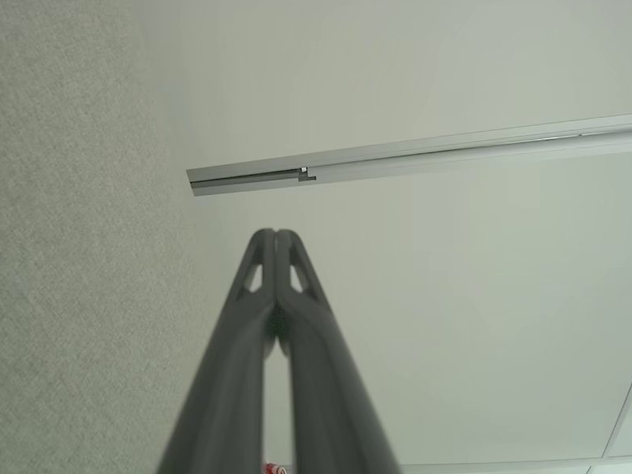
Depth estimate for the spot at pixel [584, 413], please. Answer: Approximately 1143 mm.
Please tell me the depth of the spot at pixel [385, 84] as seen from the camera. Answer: Approximately 680 mm.
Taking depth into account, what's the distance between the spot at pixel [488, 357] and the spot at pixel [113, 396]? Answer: Approximately 990 mm.
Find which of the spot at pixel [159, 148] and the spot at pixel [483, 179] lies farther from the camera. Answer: The spot at pixel [483, 179].
